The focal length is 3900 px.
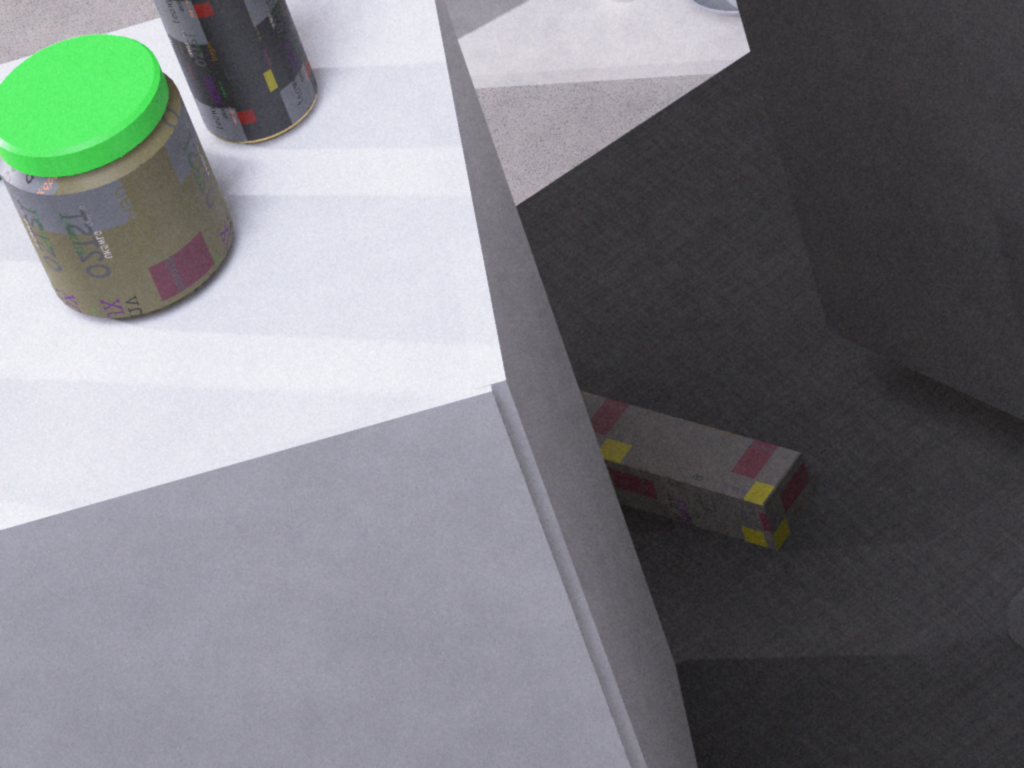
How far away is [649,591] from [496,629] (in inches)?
17.49

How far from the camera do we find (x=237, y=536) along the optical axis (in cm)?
159.7

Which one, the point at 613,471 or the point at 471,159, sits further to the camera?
the point at 613,471

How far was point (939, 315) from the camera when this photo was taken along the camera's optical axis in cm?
206.8

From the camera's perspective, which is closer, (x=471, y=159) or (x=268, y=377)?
(x=268, y=377)

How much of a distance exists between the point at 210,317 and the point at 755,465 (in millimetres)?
598

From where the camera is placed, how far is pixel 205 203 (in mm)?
1635

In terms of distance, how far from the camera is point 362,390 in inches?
62.23

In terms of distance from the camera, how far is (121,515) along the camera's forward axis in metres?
1.581

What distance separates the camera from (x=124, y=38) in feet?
5.335

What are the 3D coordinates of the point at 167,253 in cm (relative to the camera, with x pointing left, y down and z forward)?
(14.4, -5.4, 162.6)

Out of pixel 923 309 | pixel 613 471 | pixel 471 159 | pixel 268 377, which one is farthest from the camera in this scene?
pixel 613 471

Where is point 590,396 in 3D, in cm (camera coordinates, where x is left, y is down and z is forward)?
(-4.5, 0.7, 224.3)

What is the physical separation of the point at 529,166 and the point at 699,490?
4.157 ft

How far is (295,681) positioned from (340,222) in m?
0.196

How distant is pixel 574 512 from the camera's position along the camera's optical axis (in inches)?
67.89

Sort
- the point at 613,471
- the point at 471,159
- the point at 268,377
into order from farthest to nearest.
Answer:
1. the point at 613,471
2. the point at 471,159
3. the point at 268,377

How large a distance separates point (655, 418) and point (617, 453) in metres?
0.032

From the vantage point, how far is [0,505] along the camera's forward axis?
1588 mm

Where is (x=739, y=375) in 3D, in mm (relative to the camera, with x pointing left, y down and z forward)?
(-133, -5, 2280)

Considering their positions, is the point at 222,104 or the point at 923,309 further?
the point at 923,309

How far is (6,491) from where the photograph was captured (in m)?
1.593

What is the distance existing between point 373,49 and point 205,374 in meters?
0.203
